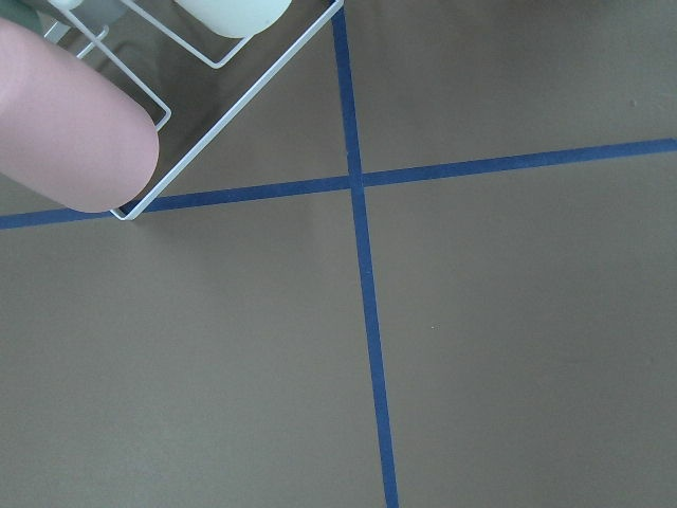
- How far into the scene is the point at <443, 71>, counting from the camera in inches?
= 14.0
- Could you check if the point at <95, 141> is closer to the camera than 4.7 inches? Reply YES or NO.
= NO.
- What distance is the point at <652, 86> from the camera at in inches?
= 13.9
